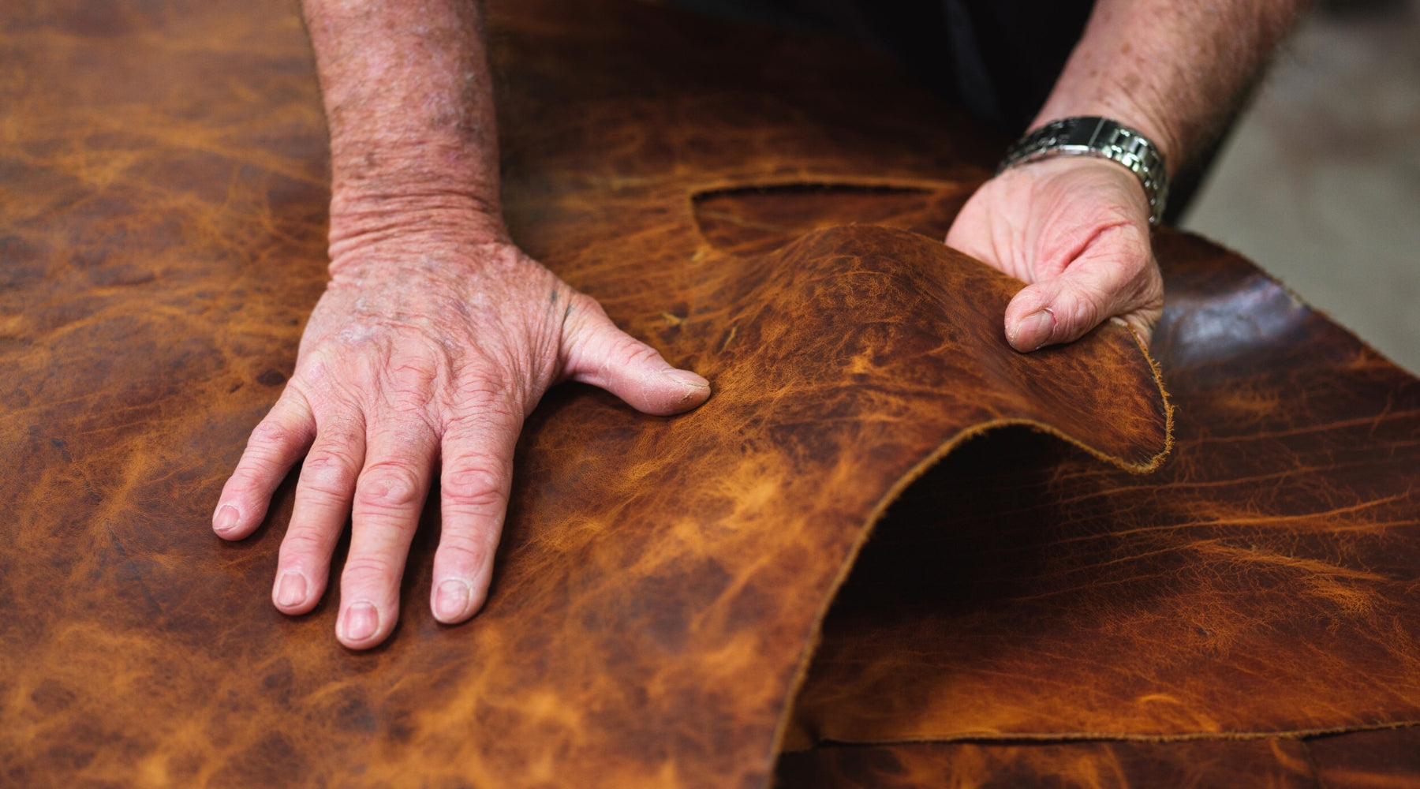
The distance from the camera to the silver wristwatch at (1100,147) is 48 centimeters.
